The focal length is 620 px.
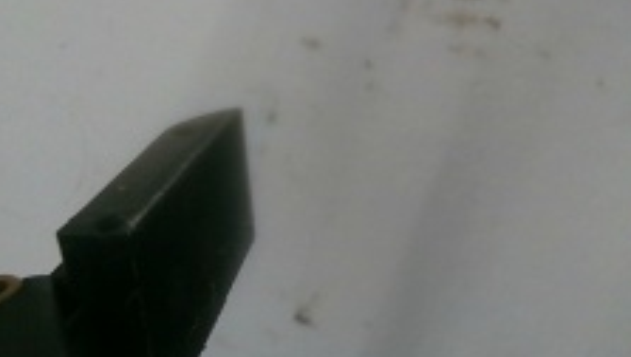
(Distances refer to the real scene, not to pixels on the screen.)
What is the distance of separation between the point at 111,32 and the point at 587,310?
209mm

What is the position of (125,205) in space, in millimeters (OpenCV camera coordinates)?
(-22, 3, 78)

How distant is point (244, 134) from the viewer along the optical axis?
9.46 inches

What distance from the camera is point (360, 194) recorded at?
23.0cm

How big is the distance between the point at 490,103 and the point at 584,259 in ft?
0.21

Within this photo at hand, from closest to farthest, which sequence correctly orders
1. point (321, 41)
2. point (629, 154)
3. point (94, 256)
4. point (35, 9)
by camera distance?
point (94, 256) → point (629, 154) → point (321, 41) → point (35, 9)

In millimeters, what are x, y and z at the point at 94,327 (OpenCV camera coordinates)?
(-25, 17, 76)

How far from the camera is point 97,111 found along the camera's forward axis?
25.5 cm

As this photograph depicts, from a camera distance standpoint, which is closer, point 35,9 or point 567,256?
point 567,256

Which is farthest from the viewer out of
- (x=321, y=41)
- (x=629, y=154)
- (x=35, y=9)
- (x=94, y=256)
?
(x=35, y=9)

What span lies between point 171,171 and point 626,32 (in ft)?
0.60

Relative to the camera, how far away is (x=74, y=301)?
0.08 metres

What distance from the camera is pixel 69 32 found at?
257 mm

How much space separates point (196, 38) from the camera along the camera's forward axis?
0.799ft

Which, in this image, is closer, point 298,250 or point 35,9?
point 298,250

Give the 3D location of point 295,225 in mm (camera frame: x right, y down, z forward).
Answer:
(-6, 17, 237)

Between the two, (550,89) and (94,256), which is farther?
(550,89)

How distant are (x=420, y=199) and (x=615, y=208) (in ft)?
0.23

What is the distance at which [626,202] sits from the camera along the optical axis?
0.675 feet

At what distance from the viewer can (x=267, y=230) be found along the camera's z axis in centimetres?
24.0

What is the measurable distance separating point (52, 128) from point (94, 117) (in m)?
0.02

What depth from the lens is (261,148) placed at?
9.41 inches
